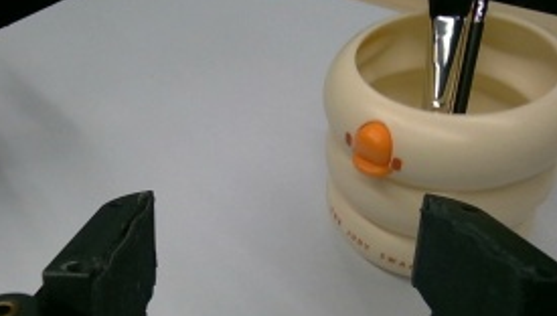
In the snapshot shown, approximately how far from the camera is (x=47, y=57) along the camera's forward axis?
446mm

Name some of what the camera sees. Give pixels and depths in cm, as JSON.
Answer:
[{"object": "makeup brush", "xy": [454, 23], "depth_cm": 20.2}]

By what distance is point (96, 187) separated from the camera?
29.8cm

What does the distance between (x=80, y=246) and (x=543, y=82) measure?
0.200 metres

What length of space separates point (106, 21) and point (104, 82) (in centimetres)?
12.7

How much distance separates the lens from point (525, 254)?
74mm

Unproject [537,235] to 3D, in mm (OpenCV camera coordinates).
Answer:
(132, 40, 234)

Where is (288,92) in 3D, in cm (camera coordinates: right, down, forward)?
(0.7, -5.1, 35.1)

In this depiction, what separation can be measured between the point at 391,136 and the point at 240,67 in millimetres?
244

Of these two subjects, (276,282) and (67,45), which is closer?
(276,282)

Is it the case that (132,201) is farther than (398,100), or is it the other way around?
(398,100)

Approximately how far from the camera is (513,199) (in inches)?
7.03

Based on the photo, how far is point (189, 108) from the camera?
13.84 inches

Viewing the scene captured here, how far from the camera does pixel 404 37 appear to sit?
0.226m

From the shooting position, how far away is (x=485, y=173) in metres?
0.164

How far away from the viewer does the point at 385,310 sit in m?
0.211

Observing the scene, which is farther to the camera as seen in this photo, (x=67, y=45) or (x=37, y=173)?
(x=67, y=45)

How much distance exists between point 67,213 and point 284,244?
150 millimetres
